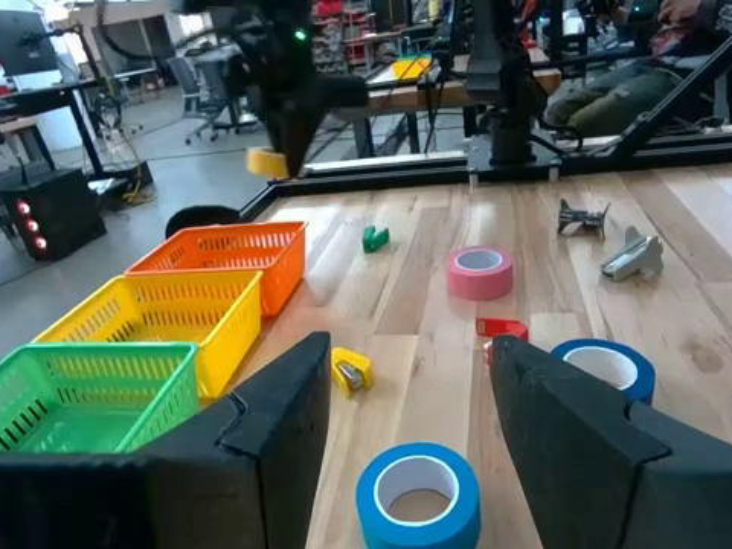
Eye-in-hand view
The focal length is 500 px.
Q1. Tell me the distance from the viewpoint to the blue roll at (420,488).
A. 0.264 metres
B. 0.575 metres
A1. A

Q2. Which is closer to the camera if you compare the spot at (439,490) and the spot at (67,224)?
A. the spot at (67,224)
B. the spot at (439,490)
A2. B

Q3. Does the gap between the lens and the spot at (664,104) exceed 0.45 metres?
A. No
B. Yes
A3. B

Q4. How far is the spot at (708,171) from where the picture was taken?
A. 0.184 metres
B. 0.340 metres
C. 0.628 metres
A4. C

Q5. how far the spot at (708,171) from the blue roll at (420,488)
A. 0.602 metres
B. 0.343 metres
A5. A

